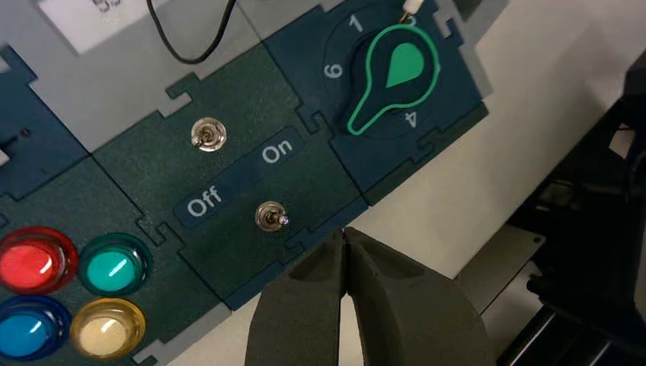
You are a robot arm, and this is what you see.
**As seen in the photo, which lies farther from the camera: the spot at pixel (49,196) or the spot at pixel (346,342)?**
It's the spot at pixel (346,342).

**What's the range from the camera to the top switch at (207,135)?**
0.19m from the camera.

**I need to know which of the spot at pixel (468,157) and the spot at pixel (219,215) is farther from the camera.**
That would be the spot at pixel (468,157).

**Depth reading at the spot at pixel (241,16)?**
About 0.18m from the camera.

**Where along the depth axis is the spot at pixel (496,334), counting from the camera?**
It's 0.47m away.

